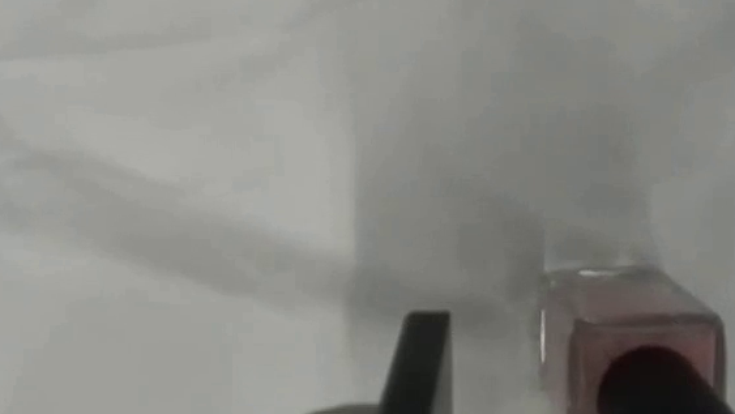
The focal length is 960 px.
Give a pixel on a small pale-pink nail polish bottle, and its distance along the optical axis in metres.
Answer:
(624, 391), 0.144 metres

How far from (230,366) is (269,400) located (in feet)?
0.04

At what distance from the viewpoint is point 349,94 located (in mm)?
196

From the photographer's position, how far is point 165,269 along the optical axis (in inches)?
8.08

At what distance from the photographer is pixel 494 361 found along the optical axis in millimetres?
203

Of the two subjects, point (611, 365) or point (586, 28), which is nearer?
point (611, 365)

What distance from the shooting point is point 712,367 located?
153mm

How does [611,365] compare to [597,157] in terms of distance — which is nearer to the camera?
[611,365]

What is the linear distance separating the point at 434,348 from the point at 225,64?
8.2 centimetres

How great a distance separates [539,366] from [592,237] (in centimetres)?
3.0

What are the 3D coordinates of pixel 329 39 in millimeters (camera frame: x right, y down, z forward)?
(-7, -33, 195)

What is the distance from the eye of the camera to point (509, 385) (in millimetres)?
204

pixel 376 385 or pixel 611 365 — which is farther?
pixel 376 385

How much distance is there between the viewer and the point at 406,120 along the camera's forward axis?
196 millimetres

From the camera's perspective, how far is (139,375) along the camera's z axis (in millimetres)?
209

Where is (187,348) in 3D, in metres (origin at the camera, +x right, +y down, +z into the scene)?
(-0.036, 0.029, 0.208)

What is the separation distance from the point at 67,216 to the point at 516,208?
90 millimetres

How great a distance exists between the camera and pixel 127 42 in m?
0.20
